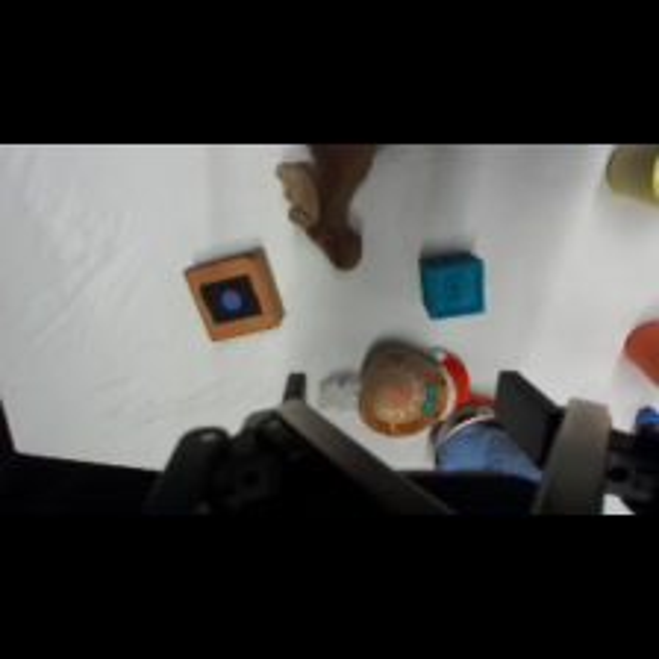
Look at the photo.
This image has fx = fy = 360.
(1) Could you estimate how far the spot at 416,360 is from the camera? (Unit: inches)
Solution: The camera is 16 inches from the spot at 416,360.
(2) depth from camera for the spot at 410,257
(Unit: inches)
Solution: Looks like 16 inches.
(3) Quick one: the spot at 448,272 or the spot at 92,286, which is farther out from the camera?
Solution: The spot at 92,286 is deeper.
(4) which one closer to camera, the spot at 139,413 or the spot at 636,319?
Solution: The spot at 636,319 is nearer the lens.
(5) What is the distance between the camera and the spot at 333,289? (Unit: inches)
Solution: Somewhere near 17 inches.
